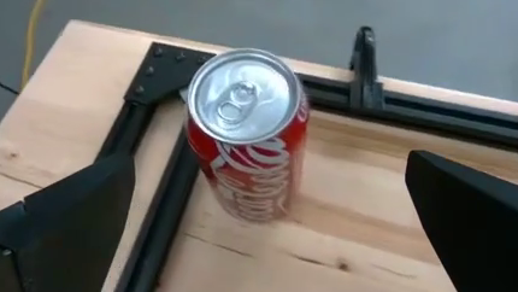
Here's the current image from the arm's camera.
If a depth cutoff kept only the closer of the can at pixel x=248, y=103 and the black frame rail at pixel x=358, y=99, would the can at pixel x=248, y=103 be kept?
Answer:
yes
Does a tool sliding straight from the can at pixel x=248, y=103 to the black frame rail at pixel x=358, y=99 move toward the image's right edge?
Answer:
yes
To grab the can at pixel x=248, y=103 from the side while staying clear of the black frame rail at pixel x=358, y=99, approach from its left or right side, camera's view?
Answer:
left
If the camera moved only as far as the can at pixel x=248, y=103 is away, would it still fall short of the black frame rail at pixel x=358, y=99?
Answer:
yes
